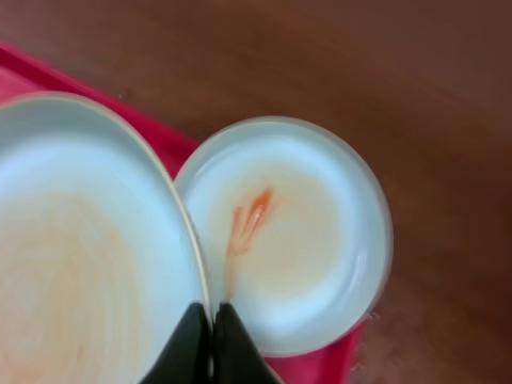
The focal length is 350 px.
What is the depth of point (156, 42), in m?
0.34
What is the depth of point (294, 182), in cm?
30.3
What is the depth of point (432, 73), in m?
0.42
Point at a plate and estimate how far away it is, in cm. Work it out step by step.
Position in the image: (278, 188)
Edges: (259, 119), (324, 344)
Size in the image = sqrt((324 - 259)**2 + (344 - 119)**2) = 234 px
Actual size ~ 18.6 cm
Depth = focal length * actual size / size in the image = 350 * 18.6 / 234 = 27.8 cm
